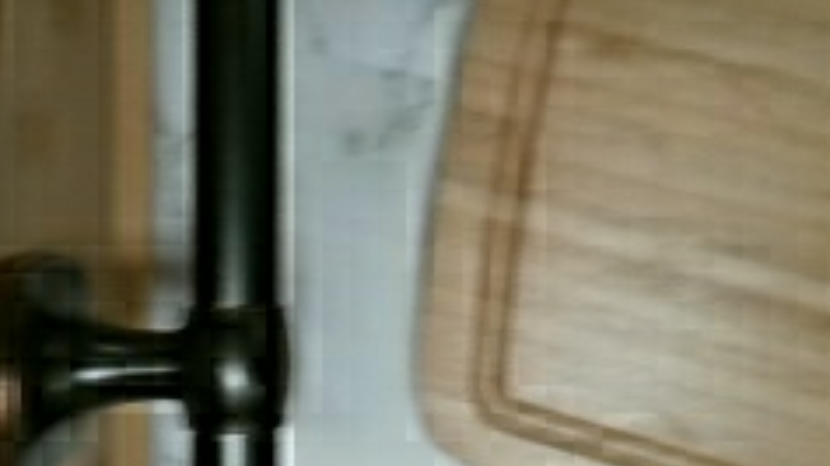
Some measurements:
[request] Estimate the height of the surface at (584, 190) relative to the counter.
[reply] Its height is 0.019 metres.
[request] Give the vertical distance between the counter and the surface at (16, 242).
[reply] Its height is 0.093 metres.
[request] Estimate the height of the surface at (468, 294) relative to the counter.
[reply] It's 0.018 metres up.
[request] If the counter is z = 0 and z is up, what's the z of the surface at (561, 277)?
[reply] It's 0.018 metres up.
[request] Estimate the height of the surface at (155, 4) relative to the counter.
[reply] Its height is 0.000 metres.
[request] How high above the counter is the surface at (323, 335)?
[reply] Its height is 0.000 metres.
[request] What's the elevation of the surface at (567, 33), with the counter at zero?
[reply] It's 0.019 metres up.
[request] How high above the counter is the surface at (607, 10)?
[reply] Its height is 0.019 metres.
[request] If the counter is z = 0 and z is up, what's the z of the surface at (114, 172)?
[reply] Its height is 0.025 metres.
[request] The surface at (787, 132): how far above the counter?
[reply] Its height is 0.020 metres.
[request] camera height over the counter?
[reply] The camera is at 0.331 metres.
